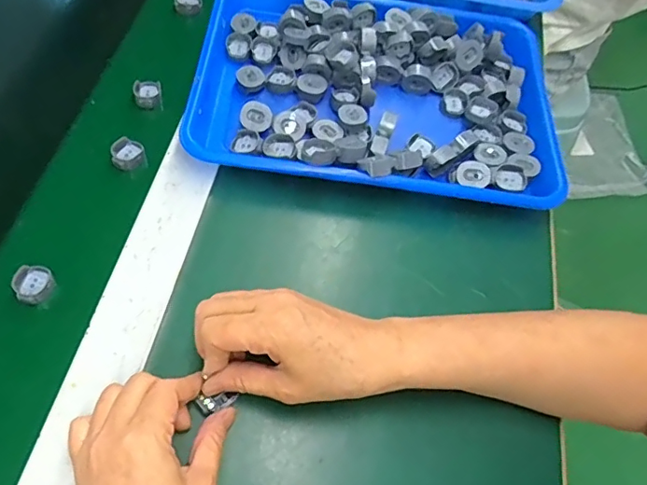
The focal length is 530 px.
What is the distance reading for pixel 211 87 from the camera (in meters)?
0.484

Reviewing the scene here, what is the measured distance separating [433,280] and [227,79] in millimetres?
272

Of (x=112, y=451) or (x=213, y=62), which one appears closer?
(x=112, y=451)

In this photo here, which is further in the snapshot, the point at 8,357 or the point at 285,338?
the point at 8,357

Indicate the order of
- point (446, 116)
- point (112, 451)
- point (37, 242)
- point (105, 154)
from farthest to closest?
1. point (446, 116)
2. point (105, 154)
3. point (37, 242)
4. point (112, 451)

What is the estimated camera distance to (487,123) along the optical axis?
50.6cm

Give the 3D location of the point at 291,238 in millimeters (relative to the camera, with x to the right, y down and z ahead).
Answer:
(-28, -3, 437)

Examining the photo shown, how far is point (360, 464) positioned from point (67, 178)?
32.4 cm

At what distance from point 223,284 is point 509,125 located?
309 mm

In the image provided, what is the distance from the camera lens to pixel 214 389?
0.341 metres

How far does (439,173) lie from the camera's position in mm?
481

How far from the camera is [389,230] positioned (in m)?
0.447

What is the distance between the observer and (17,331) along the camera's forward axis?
0.371 m

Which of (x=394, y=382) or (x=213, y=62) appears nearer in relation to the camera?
(x=394, y=382)

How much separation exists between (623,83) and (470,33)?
5.017 ft

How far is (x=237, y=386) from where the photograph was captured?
1.106ft

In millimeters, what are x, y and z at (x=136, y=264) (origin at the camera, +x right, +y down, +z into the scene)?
(-145, 17, 394)

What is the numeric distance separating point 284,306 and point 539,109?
1.100 feet

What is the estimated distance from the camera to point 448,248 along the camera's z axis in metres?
0.455

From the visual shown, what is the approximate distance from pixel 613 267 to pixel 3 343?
4.897 feet

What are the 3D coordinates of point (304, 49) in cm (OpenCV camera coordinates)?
(-2.0, -18.2, 50.3)

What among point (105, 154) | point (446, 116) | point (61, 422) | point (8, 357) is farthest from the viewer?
point (446, 116)

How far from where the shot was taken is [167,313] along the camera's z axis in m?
0.377
